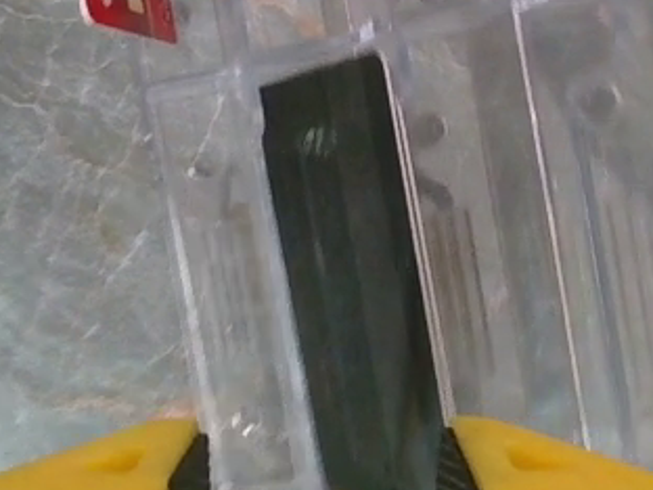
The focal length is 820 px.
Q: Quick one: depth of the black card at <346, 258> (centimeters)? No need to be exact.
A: Seen from the camera, the black card at <346, 258> lies at a depth of 14 centimetres.
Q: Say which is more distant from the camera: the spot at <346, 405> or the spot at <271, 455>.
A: From the camera's viewpoint, the farther of the spot at <346, 405> and the spot at <271, 455> is the spot at <271, 455>.
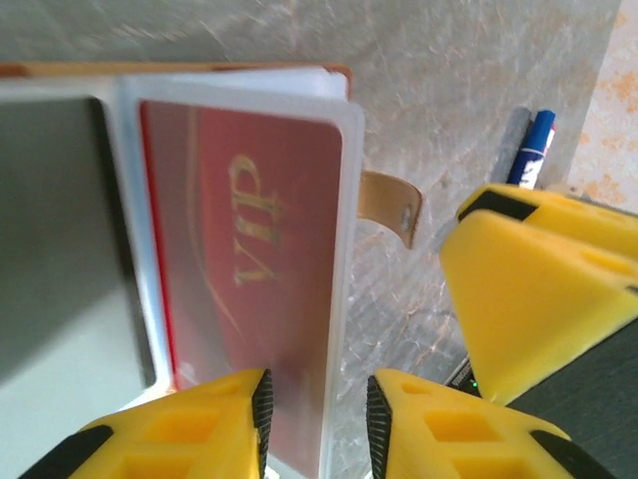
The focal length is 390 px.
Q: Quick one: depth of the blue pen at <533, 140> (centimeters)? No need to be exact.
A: Seen from the camera, the blue pen at <533, 140> lies at a depth of 32 centimetres.
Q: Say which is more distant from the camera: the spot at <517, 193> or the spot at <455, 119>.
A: From the camera's viewpoint, the farther of the spot at <517, 193> and the spot at <455, 119> is the spot at <455, 119>.
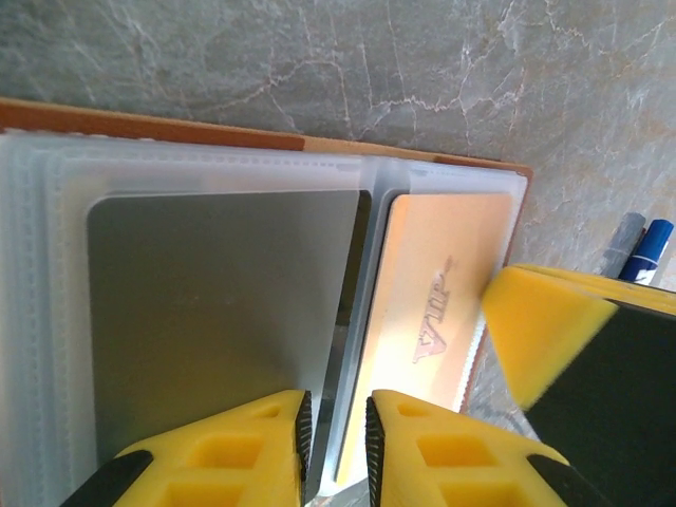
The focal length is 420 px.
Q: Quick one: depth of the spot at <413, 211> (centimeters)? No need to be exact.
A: Seen from the camera, the spot at <413, 211> lies at a depth of 10 centimetres.
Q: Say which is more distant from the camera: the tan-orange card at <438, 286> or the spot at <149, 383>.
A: From the camera's viewpoint, the farther of the tan-orange card at <438, 286> and the spot at <149, 383> is the tan-orange card at <438, 286>.
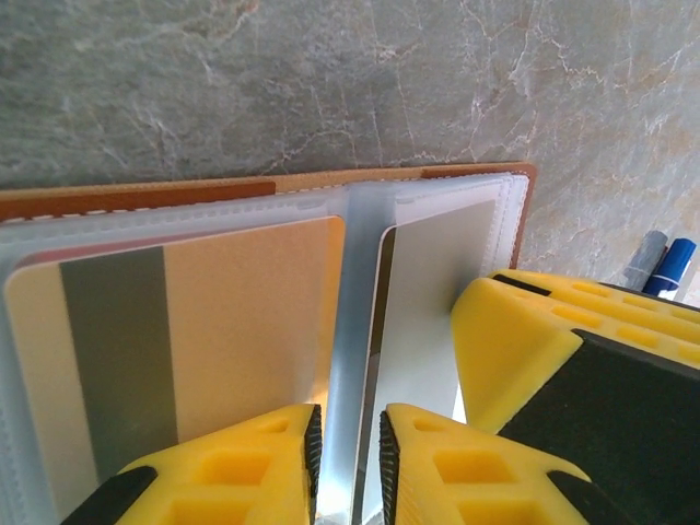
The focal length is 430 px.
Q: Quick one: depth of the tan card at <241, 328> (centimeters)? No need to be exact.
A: Seen from the camera, the tan card at <241, 328> lies at a depth of 8 centimetres.
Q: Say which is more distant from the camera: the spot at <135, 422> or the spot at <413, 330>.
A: From the camera's viewpoint, the farther of the spot at <135, 422> and the spot at <413, 330> is the spot at <413, 330>.
